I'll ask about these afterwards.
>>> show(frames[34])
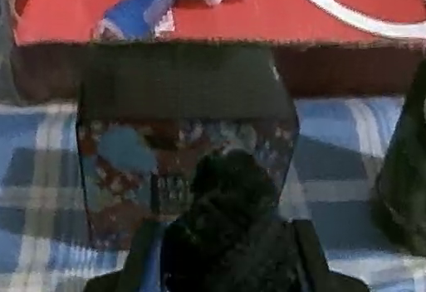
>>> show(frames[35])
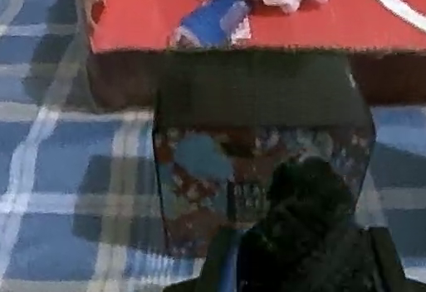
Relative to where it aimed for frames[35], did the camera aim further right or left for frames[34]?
right
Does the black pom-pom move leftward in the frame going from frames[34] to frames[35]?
no
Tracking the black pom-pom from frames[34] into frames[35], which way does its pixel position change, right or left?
right
